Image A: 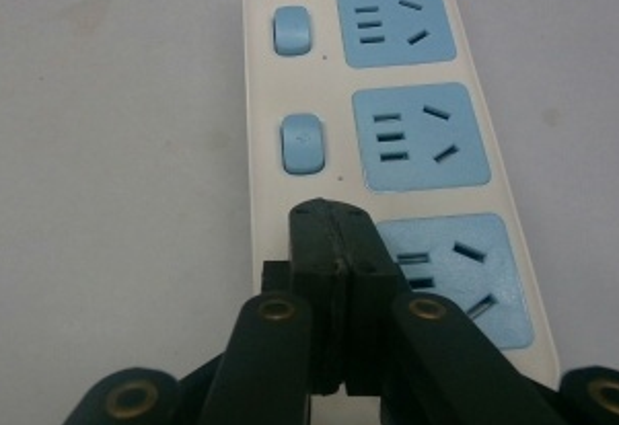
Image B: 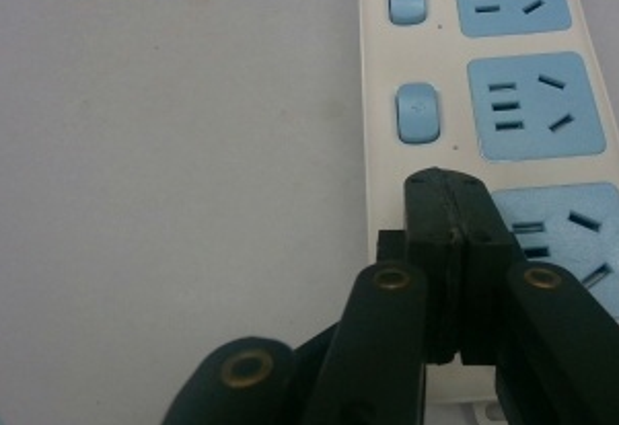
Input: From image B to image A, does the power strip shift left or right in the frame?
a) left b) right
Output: a
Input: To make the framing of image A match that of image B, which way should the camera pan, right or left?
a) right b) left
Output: b
